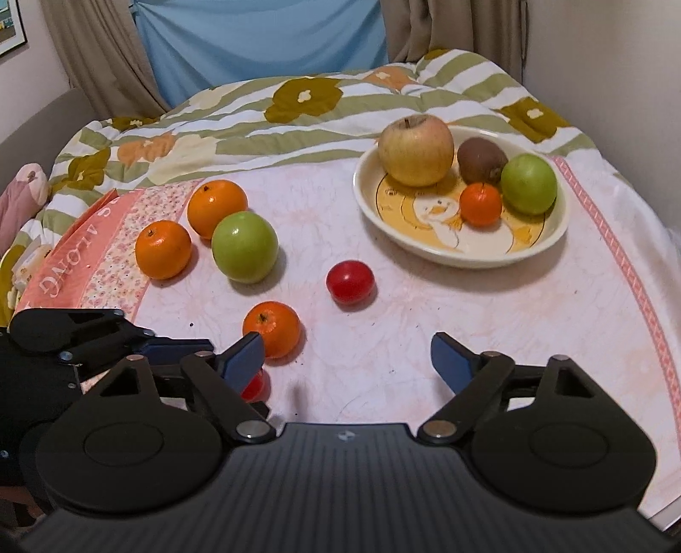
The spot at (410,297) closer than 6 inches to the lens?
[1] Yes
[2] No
2
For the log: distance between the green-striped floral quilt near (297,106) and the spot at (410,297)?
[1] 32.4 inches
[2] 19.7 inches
1
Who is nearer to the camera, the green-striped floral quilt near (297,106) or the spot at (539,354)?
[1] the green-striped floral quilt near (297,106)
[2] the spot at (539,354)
2
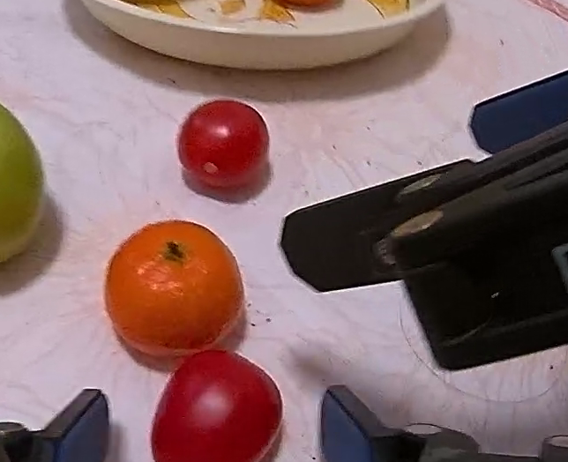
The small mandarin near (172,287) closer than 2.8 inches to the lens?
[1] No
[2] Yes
1
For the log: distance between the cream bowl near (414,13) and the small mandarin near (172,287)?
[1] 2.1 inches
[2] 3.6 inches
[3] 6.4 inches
3
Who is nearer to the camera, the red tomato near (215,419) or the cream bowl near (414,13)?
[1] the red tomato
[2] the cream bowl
1
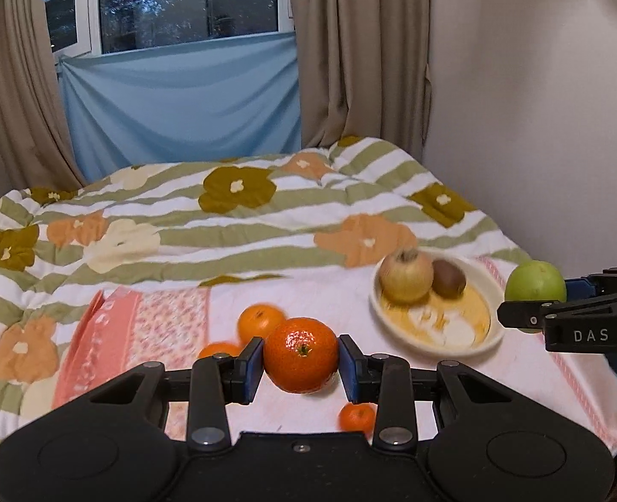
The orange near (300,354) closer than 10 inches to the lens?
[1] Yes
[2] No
1
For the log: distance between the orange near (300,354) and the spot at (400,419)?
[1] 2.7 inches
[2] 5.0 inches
1
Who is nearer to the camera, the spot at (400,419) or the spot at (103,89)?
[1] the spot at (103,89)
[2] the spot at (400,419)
2
